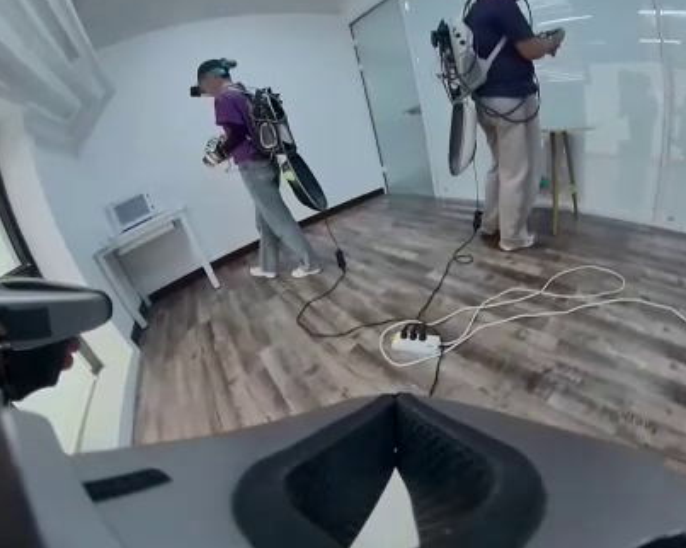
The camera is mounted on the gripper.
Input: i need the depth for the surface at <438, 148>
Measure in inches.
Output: The depth is 95.3in.
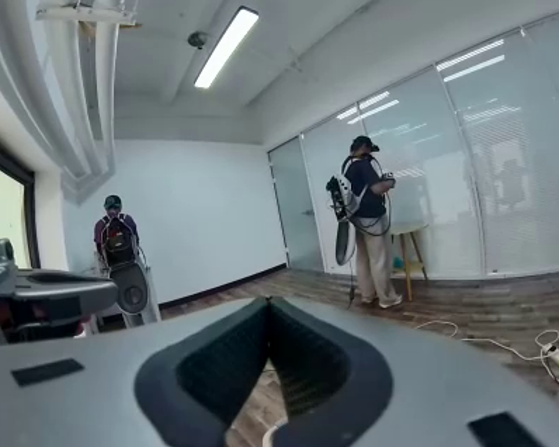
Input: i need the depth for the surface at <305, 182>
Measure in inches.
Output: The depth is 136.2in.
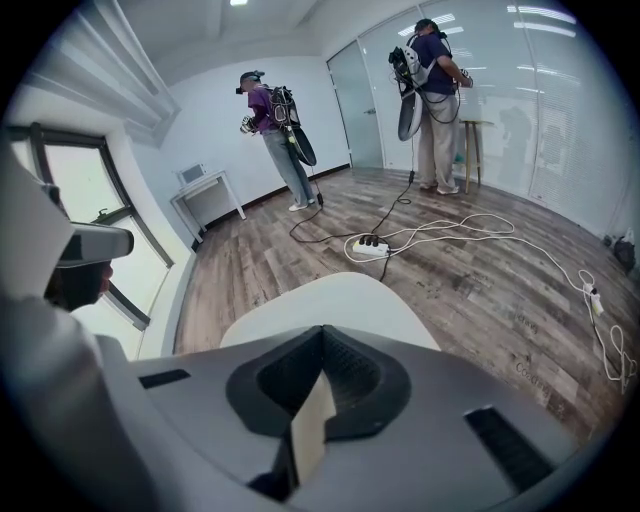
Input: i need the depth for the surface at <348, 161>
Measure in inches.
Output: The depth is 118.8in.
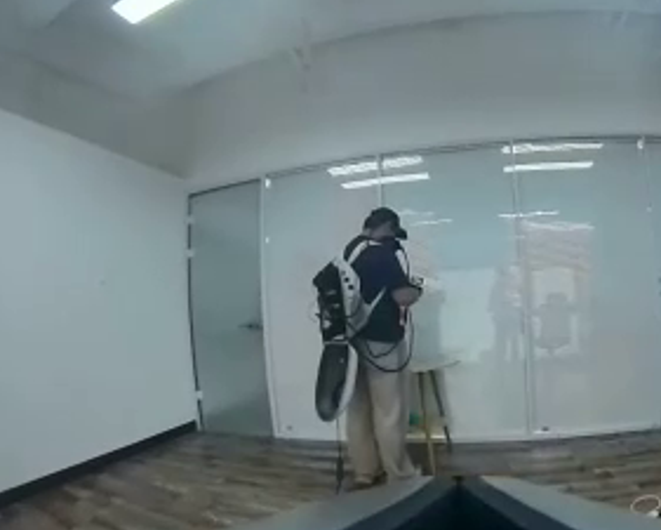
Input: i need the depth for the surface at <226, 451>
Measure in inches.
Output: The depth is 111.8in.
